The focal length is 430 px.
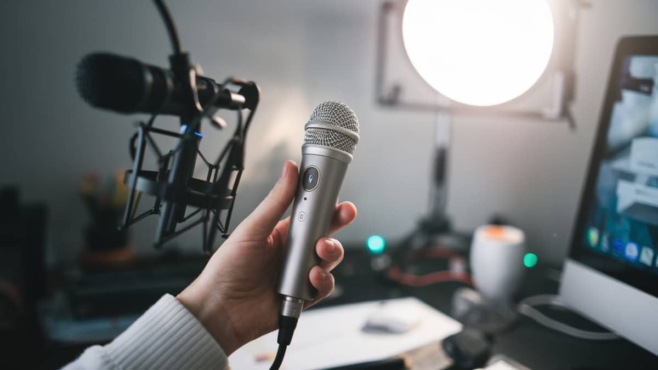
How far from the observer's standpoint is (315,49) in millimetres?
1221

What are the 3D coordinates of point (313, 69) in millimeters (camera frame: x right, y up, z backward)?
(-44, 328, -1223)

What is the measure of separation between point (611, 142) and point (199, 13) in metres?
0.94

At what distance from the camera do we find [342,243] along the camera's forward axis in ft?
4.35

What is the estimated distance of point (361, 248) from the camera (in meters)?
1.31

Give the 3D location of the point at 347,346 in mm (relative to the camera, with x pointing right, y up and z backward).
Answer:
(32, -279, -746)

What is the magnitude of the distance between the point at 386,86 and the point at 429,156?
0.27m

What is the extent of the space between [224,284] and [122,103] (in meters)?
0.31

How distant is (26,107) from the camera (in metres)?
1.02

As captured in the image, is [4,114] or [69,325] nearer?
[69,325]

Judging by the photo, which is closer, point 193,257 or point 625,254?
point 625,254

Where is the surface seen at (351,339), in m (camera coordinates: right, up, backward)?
(0.04, -0.28, -0.78)

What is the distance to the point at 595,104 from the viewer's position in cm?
99

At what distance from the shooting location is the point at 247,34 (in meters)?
1.13

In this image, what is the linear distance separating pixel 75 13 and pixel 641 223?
122 cm

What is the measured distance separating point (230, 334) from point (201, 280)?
8cm

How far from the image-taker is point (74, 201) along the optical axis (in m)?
1.09

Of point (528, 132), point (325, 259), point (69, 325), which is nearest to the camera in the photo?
point (325, 259)

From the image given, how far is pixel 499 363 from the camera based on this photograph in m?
0.65

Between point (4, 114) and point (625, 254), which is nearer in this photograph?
point (625, 254)

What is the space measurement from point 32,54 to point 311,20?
2.26ft

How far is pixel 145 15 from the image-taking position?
1.05m

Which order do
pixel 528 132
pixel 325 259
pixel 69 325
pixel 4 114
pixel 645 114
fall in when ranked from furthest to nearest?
pixel 528 132
pixel 4 114
pixel 69 325
pixel 645 114
pixel 325 259
